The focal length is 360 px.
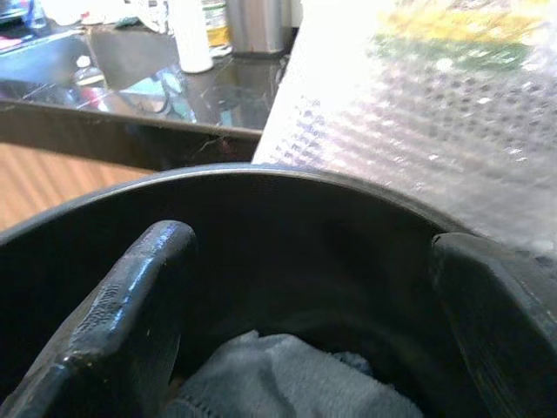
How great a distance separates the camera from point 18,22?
0.98 metres

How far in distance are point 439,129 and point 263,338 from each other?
9.04 inches

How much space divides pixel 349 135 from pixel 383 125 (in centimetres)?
2.1

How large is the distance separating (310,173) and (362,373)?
0.17 meters

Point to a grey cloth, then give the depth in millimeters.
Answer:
(278, 383), 286 millimeters

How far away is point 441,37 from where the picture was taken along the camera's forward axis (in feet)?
0.53

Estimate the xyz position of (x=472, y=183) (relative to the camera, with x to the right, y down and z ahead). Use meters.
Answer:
(0.104, -0.015, 0.190)

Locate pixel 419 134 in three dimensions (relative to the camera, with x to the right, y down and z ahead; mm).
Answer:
(75, -41, 190)

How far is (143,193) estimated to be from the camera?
218 millimetres

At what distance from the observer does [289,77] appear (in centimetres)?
23.5

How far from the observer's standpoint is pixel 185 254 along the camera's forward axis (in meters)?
0.09

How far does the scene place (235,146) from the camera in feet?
1.59

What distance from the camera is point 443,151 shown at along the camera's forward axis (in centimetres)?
18.9

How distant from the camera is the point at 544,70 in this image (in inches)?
5.90

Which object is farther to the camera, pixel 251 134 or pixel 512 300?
pixel 251 134

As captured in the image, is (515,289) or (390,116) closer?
(515,289)

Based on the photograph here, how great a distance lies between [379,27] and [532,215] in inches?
4.87

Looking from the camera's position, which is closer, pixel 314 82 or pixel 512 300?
pixel 512 300
